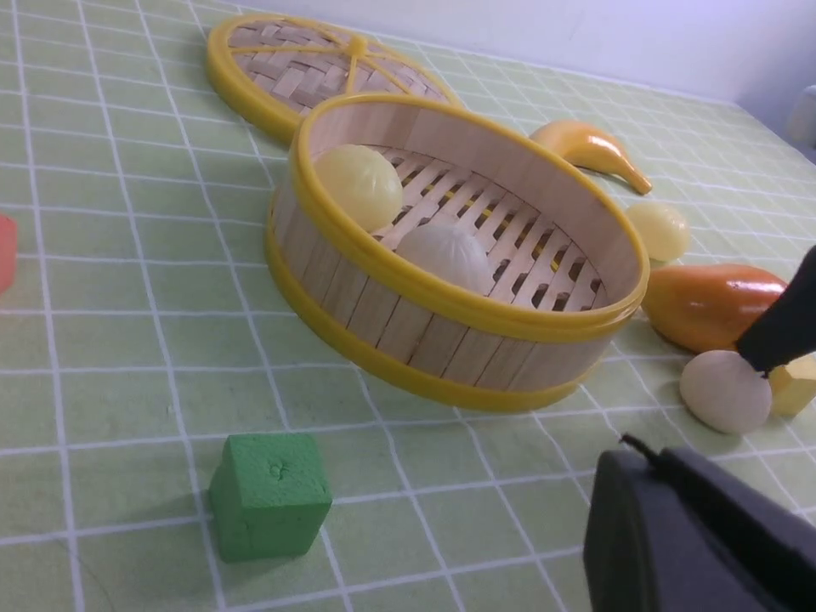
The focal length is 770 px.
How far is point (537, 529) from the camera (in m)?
0.351
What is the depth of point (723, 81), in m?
1.076
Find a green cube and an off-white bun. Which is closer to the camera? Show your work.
Green cube: pixel (269, 494), depth ≈ 27.4 cm
Off-white bun: pixel (722, 385), depth ≈ 44.6 cm
Comparison: 27.4 < 44.6
Answer: green cube
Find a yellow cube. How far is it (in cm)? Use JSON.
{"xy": [798, 379], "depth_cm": 47.4}
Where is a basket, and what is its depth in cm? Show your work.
Pixel: (496, 351)
Edge pixels: (289, 180), (614, 334)
Span in the image = √((614 - 289)² + (334 - 180)²) = 360 px
Real span ≈ 18.5 cm
Distance from the camera = focal length × real span / span in the image = 770 × 18.5 / 360 = 39.6 cm
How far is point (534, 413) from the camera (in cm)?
41.2
